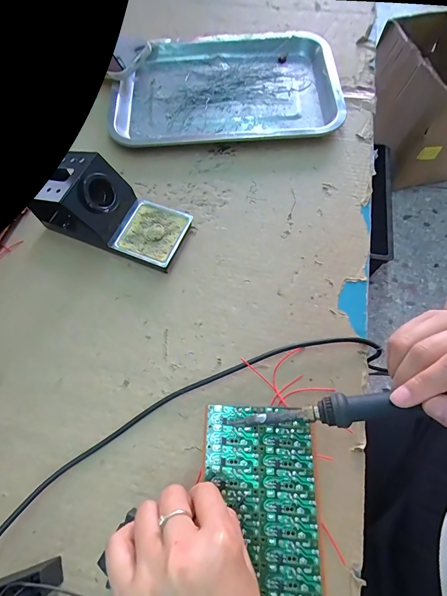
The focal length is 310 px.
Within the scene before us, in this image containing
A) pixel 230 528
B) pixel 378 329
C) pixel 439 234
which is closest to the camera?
pixel 230 528

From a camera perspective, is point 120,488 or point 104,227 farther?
point 104,227

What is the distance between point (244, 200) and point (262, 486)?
11.76 inches

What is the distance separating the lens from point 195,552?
0.167 meters

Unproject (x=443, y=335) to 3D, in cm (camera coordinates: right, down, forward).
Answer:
(14.7, 2.5, 21.0)

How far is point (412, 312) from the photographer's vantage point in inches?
43.32

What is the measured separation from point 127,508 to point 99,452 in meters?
0.052

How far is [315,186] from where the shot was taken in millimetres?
383

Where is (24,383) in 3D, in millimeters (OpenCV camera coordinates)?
(-195, 84, 309)

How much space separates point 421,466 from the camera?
346mm

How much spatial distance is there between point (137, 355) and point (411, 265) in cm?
116.1

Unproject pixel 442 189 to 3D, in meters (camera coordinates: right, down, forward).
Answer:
(0.895, -0.444, 1.283)

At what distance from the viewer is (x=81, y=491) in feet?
0.887

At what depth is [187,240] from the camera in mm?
362

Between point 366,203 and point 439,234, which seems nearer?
point 366,203

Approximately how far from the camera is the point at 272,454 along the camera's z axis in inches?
10.48

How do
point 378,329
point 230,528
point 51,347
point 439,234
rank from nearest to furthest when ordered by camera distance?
point 230,528
point 51,347
point 378,329
point 439,234

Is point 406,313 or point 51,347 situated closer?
point 51,347

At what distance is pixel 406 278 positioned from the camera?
1.136m

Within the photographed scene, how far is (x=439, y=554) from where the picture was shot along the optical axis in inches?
11.93

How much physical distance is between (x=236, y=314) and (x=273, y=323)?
1.51 inches

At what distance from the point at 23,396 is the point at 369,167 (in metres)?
0.459

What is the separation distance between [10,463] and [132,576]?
0.574 feet
